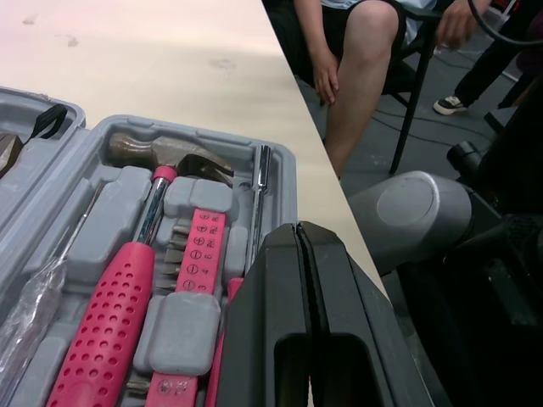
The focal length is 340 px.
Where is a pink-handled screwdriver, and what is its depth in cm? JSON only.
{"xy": [100, 352], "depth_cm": 11.3}
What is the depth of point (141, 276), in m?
0.135
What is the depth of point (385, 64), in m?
0.857
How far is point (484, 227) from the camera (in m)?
0.318
